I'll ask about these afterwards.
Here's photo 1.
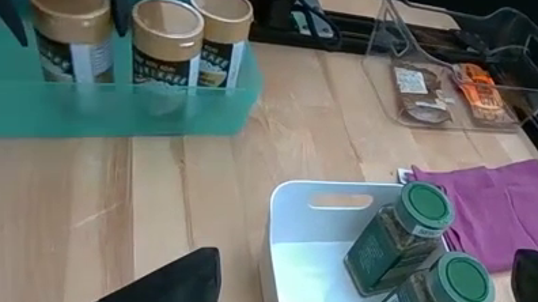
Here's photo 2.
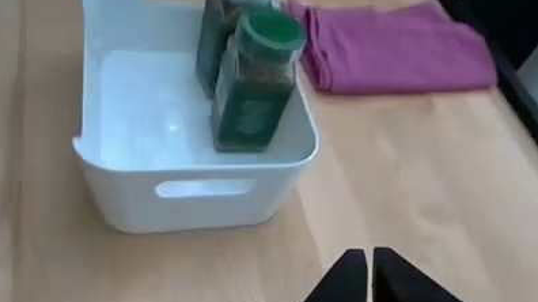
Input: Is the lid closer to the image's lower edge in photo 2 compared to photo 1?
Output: no
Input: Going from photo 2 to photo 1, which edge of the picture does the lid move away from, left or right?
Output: left
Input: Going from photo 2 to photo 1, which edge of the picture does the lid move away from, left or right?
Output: left
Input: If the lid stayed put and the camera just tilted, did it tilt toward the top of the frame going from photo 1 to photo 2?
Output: no
